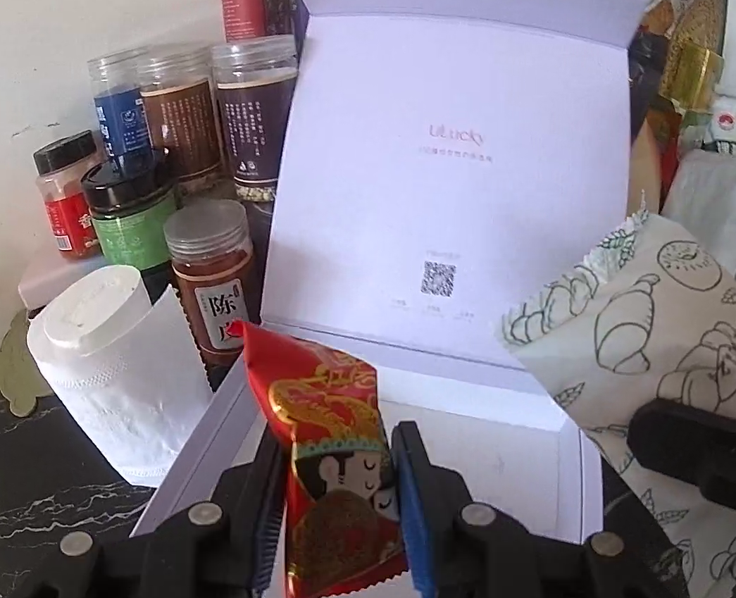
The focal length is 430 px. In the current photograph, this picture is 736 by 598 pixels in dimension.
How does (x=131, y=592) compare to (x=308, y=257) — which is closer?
(x=131, y=592)

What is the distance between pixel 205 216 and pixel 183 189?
0.202 feet

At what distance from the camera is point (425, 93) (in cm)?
25.4

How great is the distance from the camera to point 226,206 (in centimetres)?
29.4

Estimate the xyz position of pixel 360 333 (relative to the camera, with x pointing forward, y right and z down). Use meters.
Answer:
(0.276, -0.004, 0.022)

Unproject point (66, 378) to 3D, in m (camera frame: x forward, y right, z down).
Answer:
(0.168, -0.144, 0.037)

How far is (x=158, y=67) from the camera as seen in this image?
26.2 cm

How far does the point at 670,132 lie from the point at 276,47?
0.528 meters

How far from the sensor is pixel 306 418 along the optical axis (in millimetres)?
91

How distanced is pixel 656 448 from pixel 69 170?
411 millimetres

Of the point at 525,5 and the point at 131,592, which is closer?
the point at 131,592

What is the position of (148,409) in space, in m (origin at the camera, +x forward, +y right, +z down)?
(0.205, -0.117, 0.059)

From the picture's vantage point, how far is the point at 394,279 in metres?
0.267

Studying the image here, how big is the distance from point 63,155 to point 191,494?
29.3 centimetres

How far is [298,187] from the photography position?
0.277 m

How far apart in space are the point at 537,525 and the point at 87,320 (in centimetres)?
28.2

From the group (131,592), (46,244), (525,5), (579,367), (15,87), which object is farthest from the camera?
(46,244)

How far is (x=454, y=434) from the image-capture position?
28.2 centimetres

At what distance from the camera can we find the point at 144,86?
0.272 meters

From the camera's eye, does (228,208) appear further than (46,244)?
No

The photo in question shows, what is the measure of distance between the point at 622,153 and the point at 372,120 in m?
0.164

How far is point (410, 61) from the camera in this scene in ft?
0.836

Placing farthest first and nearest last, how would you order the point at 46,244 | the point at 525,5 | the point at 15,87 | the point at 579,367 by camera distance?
the point at 46,244 > the point at 15,87 > the point at 525,5 > the point at 579,367
